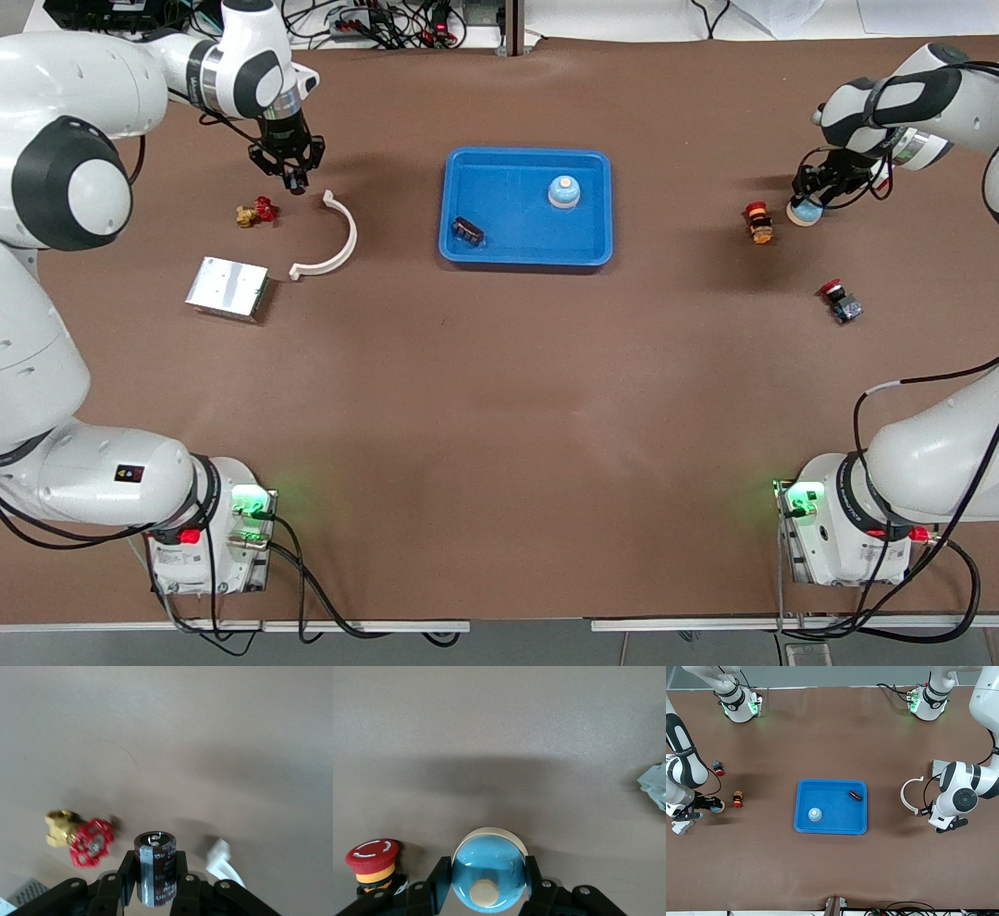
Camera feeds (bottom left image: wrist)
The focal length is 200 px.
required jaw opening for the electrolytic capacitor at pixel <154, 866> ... 1.0 inches
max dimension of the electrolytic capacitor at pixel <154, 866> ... 2.0 inches
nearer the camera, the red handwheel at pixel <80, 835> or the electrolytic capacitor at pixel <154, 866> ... the electrolytic capacitor
